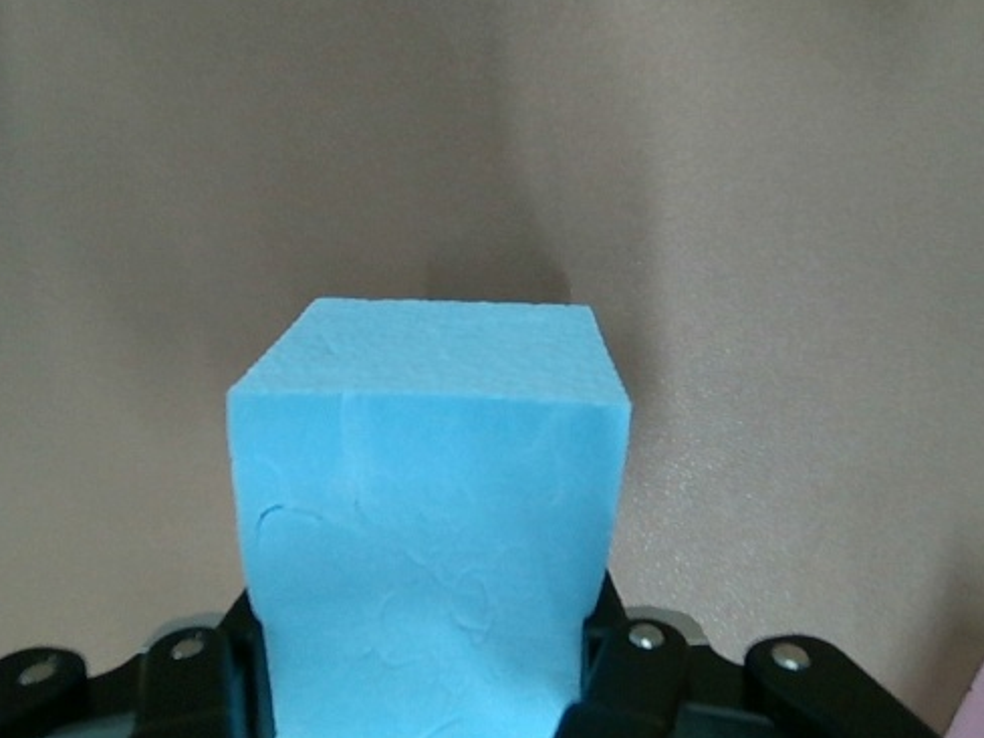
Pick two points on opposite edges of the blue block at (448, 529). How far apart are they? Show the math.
Actual size ≈ 5.4 cm
Opposite edges: (239, 524), (610, 534)
Size in the image = sqrt((610 - 239)^2 + (534 - 524)^2) = 371 px
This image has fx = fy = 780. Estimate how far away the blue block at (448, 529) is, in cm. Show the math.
Depth = focal length * actual size / size in the image = 780 * 5.4 / 371 = 11.4 cm
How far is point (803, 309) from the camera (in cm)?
18.0
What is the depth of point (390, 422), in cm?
10.8
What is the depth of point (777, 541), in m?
0.187
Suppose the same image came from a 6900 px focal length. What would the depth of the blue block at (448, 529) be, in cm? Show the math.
Depth = focal length * actual size / size in the image = 6900 * 5.4 / 371 = 100.4 cm
